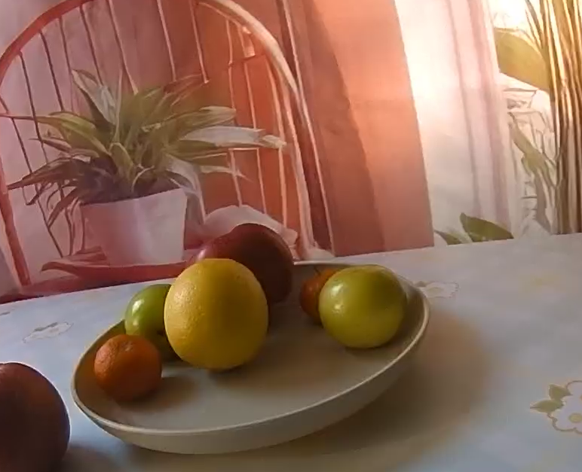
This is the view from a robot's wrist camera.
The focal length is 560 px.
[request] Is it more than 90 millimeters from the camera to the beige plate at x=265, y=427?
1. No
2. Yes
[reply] 2. Yes
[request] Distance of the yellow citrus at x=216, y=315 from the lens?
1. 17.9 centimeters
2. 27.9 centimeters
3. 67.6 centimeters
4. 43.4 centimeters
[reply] 2. 27.9 centimeters
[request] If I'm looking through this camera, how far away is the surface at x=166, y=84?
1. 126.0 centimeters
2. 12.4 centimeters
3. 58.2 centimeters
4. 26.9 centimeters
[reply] 3. 58.2 centimeters
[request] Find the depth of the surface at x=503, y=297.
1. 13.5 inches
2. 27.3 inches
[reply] 1. 13.5 inches
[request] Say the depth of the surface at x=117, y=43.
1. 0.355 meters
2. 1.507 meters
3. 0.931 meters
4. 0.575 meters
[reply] 4. 0.575 meters
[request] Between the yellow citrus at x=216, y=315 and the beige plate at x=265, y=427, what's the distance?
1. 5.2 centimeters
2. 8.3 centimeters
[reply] 2. 8.3 centimeters
